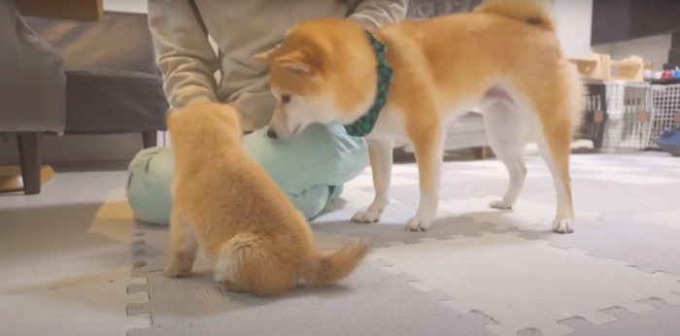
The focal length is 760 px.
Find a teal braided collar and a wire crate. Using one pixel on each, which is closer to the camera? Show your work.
Teal braided collar: at (380, 95), depth ≈ 137.4 cm
Wire crate: at (628, 116), depth ≈ 345.7 cm
Compare the depths: 137.4 < 345.7
Closer: teal braided collar
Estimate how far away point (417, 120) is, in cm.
139.2
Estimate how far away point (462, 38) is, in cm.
145.3
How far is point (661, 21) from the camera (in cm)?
351.3
